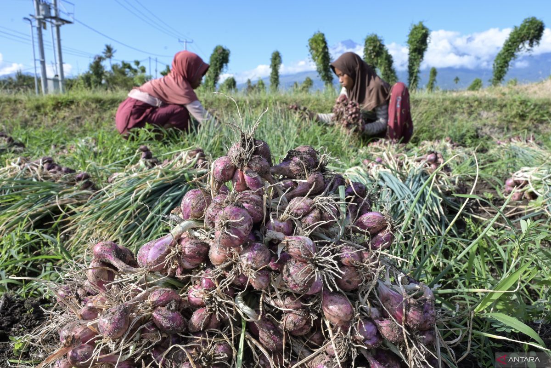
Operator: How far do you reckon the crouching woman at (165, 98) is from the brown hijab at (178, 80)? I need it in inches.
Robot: 8.1 inches
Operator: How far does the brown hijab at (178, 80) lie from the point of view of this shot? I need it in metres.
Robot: 3.559 metres
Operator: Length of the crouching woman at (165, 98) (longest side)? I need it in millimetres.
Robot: 942 millimetres
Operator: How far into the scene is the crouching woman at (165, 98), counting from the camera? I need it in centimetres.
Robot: 350.2 centimetres
